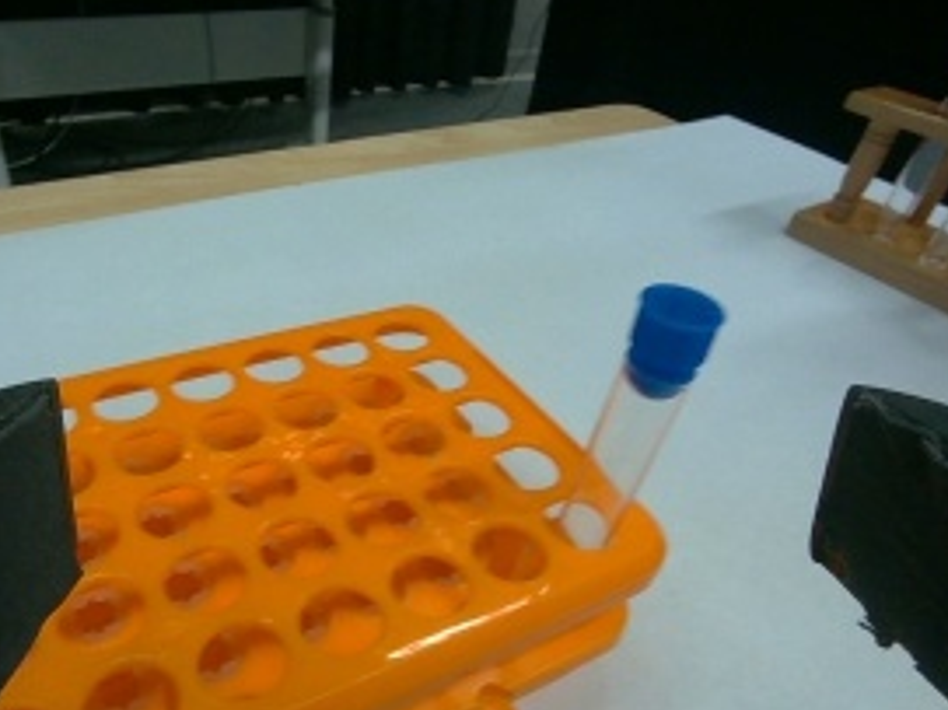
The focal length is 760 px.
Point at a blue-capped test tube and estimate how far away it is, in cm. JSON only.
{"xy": [676, 320], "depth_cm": 14.6}
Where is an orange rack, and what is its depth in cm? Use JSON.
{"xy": [337, 589], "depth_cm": 17.0}
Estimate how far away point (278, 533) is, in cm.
18.4
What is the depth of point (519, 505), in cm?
19.5
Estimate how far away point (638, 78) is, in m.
1.346
